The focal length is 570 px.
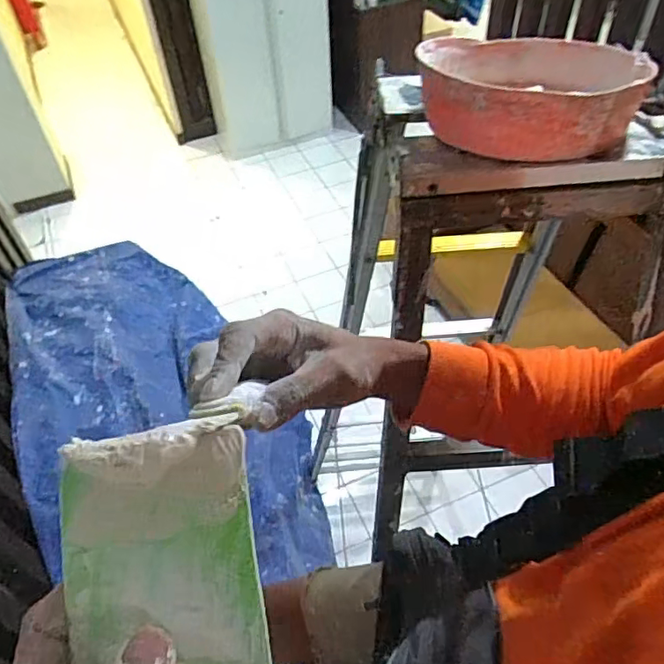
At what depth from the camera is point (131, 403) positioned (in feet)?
6.765

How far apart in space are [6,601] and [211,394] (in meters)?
1.417

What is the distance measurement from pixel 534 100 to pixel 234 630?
431mm

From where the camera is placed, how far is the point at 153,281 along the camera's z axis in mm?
2509

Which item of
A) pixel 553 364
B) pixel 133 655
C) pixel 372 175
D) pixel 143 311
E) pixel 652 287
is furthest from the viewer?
pixel 143 311

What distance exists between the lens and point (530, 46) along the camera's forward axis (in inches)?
23.90

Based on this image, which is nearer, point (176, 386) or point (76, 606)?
point (76, 606)

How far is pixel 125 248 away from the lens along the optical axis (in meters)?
2.636

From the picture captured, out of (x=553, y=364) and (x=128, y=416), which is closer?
(x=553, y=364)

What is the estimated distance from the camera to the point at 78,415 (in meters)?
1.987

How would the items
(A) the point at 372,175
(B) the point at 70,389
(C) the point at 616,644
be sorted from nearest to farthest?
(C) the point at 616,644, (A) the point at 372,175, (B) the point at 70,389

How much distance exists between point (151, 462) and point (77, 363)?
82.36 inches

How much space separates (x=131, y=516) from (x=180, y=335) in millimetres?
2098

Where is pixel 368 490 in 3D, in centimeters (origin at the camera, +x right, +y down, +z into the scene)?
(17.3, 74.9, 268.1)

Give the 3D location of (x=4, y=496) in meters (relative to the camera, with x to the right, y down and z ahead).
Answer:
(-0.929, 0.467, 1.599)

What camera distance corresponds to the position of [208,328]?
2.340 m

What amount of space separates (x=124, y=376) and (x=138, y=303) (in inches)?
17.10

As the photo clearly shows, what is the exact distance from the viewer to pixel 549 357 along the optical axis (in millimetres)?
476

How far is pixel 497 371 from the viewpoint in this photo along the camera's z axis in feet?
1.464

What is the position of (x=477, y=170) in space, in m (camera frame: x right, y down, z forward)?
(0.128, -0.142, 0.505)

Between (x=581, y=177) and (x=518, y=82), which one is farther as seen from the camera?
(x=518, y=82)

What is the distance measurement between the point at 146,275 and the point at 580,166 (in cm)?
227.6

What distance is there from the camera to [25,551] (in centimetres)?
151.7
